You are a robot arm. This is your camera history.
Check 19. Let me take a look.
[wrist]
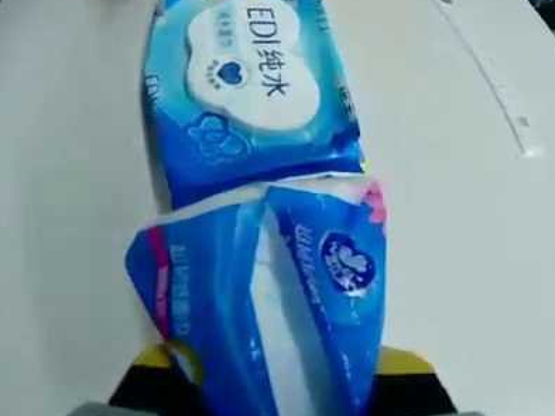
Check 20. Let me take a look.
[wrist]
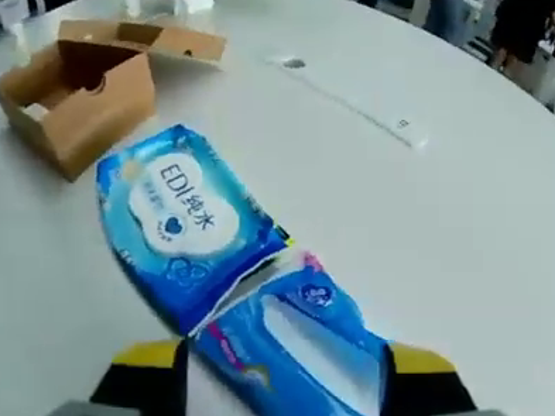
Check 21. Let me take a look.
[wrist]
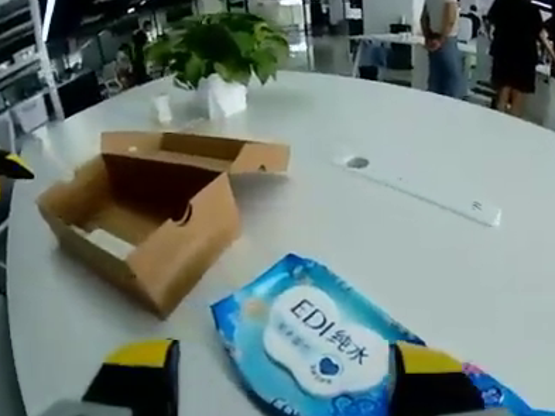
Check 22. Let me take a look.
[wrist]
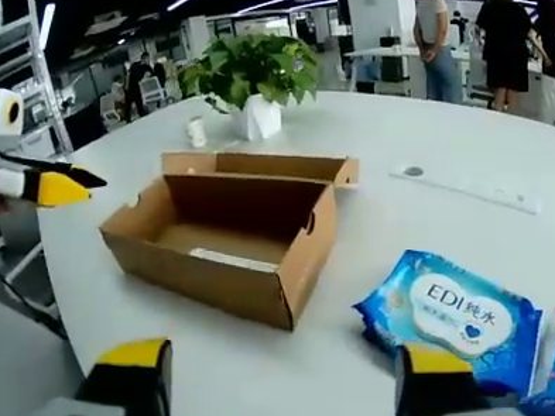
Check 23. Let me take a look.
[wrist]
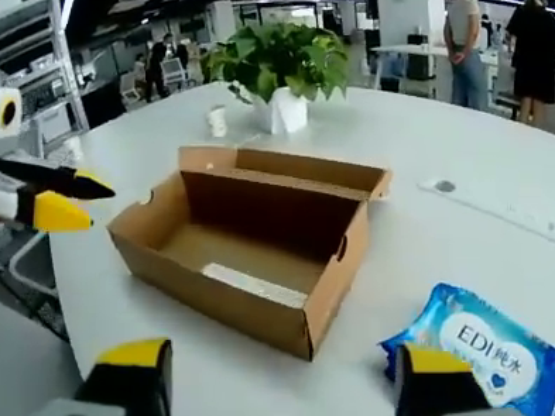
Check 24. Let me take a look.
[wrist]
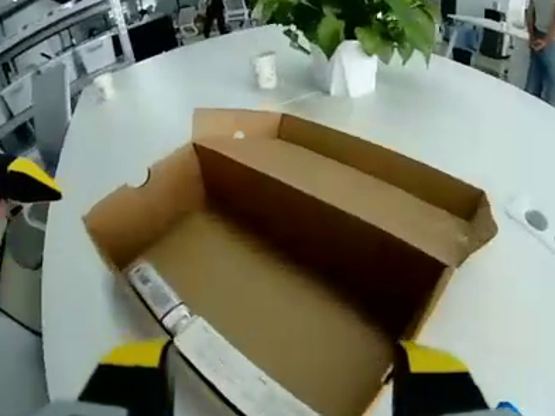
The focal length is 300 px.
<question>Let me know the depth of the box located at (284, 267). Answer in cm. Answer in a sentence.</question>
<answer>That's 28.9 cm.</answer>
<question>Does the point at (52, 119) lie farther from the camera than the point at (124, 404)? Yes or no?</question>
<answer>Yes.</answer>
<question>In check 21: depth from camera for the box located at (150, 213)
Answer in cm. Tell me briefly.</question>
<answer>About 43.7 cm from the camera.</answer>
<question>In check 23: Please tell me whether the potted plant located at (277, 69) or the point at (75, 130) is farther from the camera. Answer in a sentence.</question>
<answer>The point at (75, 130) is the farther one.</answer>
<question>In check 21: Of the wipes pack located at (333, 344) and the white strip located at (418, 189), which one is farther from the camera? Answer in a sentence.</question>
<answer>That's the white strip.</answer>
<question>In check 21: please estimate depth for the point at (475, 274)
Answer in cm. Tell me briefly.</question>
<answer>Roughly 27.5 cm from the viewpoint.</answer>
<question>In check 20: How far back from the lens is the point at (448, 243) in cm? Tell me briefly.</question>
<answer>Maybe 26.5 cm.</answer>
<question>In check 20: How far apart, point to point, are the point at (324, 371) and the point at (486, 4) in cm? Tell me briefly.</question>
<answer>Close to 316.5 cm.</answer>
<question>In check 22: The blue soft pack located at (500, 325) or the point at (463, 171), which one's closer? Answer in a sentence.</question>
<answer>The blue soft pack located at (500, 325) is closer.</answer>
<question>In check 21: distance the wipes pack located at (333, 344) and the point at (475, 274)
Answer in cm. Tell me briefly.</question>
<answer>About 19.3 cm apart.</answer>
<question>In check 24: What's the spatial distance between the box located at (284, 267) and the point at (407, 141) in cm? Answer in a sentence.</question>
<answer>My estimate is 29.8 cm.</answer>
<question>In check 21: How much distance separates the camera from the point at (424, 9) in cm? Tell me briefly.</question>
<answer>209.0 cm from the camera.</answer>
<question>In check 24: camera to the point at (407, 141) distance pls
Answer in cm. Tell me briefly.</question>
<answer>Approximately 43.6 cm.</answer>
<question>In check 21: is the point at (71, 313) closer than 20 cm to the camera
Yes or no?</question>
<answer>No.</answer>
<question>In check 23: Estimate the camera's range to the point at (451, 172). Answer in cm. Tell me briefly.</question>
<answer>Close to 50.3 cm.</answer>
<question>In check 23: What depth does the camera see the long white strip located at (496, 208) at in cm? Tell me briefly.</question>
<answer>About 39.4 cm.</answer>
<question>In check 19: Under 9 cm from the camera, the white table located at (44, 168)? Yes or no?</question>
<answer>No.</answer>
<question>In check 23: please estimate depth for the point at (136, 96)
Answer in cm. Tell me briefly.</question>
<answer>469.0 cm, roughly.</answer>
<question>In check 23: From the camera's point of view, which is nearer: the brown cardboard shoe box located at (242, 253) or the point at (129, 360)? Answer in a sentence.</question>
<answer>The point at (129, 360) is nearer the lens.</answer>
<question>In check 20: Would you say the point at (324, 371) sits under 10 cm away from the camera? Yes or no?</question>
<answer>No.</answer>
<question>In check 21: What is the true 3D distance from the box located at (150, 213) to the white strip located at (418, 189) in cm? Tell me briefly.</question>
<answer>Around 41.4 cm, point to point.</answer>
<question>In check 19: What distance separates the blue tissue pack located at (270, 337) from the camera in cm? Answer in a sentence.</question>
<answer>I'd say 7.4 cm.</answer>
